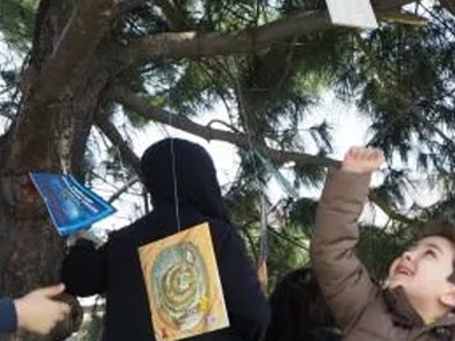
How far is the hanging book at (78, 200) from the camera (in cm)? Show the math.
Endpoints: (37, 171), (69, 236)
Actual size ≈ 19.6 cm
Size in pixels = √((69 − 37)² + (236 − 171)²) = 72 px
Focal length ≈ 1160 px
Depth = focal length × actual size ÷ size in pixels = 1160 × 19.6 ÷ 72 = 315.8 cm
